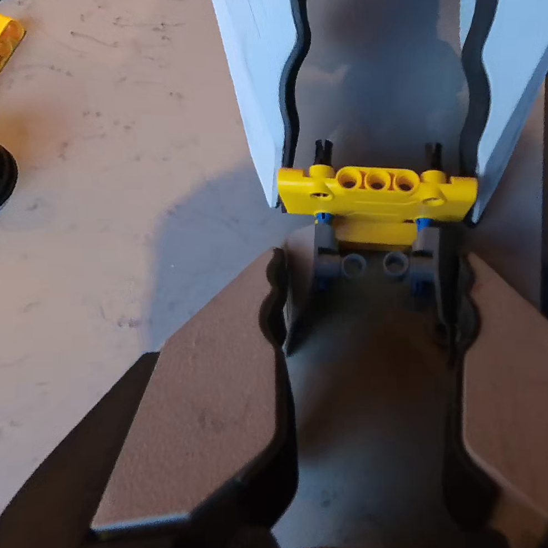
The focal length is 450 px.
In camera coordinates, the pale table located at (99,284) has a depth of 0.169 m.
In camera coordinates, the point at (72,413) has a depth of 0.158 m.
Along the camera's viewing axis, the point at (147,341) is 0.159 m out.
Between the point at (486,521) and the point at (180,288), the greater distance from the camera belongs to the point at (180,288).
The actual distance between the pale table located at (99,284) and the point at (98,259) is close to 0.009 m.
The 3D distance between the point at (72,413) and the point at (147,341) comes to 0.031 m.
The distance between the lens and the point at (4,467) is 0.157 m.
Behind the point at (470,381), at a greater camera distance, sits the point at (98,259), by 0.093 m.
